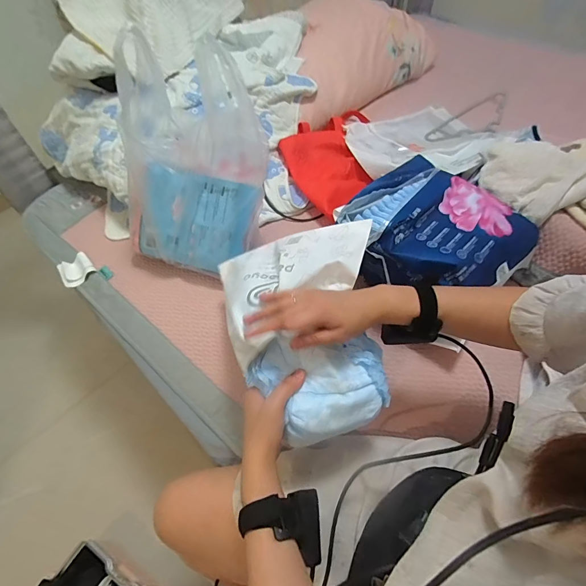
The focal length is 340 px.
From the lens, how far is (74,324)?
1311 mm

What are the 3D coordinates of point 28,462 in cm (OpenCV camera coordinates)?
(-74.3, 47.5, 96.3)

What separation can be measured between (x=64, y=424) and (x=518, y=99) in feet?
5.213

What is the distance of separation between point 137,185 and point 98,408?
2.508ft

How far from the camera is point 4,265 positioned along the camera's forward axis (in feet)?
4.616

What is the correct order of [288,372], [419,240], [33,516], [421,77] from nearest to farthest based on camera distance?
[288,372]
[419,240]
[33,516]
[421,77]

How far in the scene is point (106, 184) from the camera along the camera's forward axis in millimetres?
741

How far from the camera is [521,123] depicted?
967mm

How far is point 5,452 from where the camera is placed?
3.420 feet

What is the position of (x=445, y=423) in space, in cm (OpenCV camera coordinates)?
(24.2, 20.7, 54.3)

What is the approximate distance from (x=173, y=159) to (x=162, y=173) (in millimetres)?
34

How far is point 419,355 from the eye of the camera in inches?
23.24

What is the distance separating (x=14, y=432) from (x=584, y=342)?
4.733ft

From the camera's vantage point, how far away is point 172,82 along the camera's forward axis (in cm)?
77.0

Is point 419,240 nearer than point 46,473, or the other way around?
point 419,240

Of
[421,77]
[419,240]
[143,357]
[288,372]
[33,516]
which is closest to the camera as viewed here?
[288,372]

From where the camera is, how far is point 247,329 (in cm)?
41.5

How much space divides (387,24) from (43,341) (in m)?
1.478

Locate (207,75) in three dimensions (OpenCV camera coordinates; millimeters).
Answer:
(-133, -339, 535)

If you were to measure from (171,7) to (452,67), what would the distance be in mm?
785

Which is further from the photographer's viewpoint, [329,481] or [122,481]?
[122,481]

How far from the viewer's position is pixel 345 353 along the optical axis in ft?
1.417

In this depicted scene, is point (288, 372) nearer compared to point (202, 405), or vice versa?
point (288, 372)
